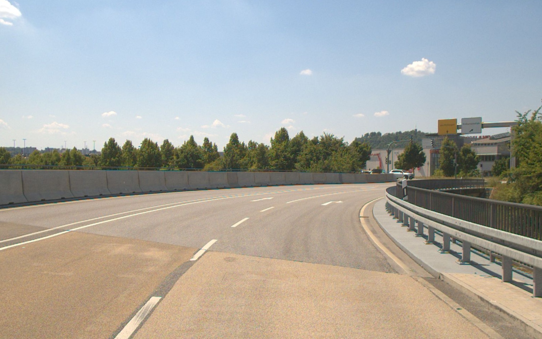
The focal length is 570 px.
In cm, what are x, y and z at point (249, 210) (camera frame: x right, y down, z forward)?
(-84, 153, 2248)

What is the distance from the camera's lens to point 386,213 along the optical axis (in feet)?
69.0

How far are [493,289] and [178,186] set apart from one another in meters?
29.3

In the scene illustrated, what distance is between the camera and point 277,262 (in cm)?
992

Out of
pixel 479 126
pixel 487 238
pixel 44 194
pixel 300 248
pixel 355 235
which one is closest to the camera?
pixel 487 238

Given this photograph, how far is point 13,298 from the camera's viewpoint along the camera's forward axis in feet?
21.7

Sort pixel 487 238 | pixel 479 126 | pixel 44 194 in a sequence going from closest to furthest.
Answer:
pixel 487 238, pixel 44 194, pixel 479 126

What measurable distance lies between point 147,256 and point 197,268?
4.60 ft

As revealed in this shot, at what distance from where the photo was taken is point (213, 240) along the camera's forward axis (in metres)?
12.7

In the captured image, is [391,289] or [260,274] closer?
[391,289]

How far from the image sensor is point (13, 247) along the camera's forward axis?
10.5 metres

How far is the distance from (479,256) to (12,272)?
7.75m

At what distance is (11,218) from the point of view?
1533 centimetres

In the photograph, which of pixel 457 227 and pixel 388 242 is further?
pixel 388 242

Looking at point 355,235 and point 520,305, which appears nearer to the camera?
point 520,305

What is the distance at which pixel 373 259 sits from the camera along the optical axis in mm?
10776

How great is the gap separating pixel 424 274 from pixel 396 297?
2140mm

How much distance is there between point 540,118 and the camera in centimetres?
6437

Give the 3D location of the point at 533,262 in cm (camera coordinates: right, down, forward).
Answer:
(316, 108, 697)

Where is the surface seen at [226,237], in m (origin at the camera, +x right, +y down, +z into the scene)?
(-1.06, 1.55, 13.63)

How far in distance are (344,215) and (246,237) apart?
8475 millimetres

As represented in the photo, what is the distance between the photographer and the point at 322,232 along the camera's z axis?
1524cm

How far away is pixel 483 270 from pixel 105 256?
6318 mm
